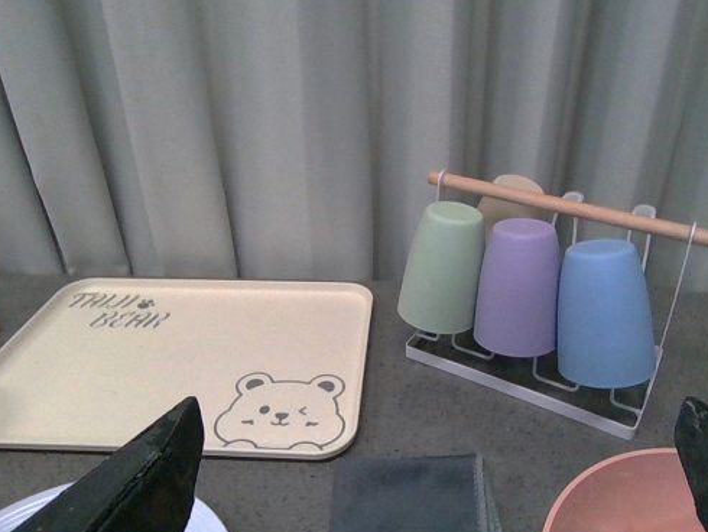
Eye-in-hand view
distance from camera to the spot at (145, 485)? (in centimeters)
around 7.8 cm
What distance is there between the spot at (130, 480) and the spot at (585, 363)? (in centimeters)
around 43.7 cm
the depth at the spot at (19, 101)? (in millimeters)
around 641 mm
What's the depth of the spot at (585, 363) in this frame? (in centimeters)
around 45.3 cm
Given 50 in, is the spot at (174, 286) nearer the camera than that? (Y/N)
Y
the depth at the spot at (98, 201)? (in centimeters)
around 72.5 cm
